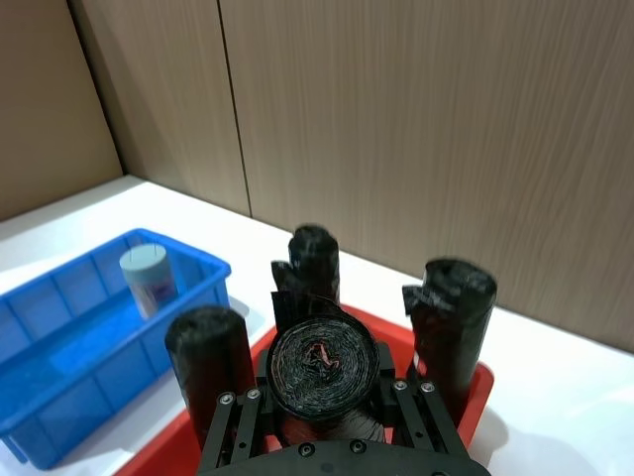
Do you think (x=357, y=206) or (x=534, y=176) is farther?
(x=357, y=206)

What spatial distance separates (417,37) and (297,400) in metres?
0.37

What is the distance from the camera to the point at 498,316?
0.45 m

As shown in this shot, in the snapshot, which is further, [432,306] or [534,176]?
[534,176]

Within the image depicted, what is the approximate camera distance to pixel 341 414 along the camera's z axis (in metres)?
0.13

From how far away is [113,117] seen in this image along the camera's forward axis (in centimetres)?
81.5

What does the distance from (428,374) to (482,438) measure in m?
0.11

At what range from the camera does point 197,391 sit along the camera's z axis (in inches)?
8.79

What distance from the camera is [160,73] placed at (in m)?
0.66

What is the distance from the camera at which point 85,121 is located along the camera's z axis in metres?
0.79

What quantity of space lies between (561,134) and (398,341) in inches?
9.17

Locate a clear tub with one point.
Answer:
(150, 281)

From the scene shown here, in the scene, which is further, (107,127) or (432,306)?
(107,127)

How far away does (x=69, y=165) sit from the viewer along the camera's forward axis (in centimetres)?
78.4

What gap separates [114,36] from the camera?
26.99 inches

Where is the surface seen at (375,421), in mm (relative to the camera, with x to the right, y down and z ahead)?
(23, 69, 146)

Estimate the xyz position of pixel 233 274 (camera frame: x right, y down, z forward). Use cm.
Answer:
(-11.4, 5.0, 54.5)

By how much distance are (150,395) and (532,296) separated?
1.357 feet
